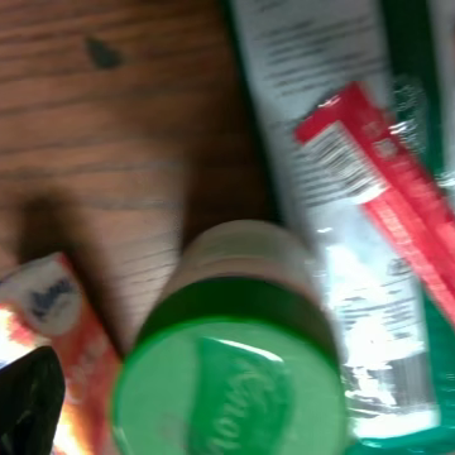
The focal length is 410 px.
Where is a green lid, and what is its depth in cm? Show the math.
Location: (229, 389)
Edges: (118, 382), (340, 382)
Span in the image = 340 - 118 = 222 px
Actual span ~ 5.4 cm
Distance = focal length * actual span / span in the image = 410 * 5.4 / 222 = 10.0 cm
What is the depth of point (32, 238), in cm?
18.0
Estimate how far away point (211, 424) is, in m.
0.101
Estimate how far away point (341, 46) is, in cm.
15.1
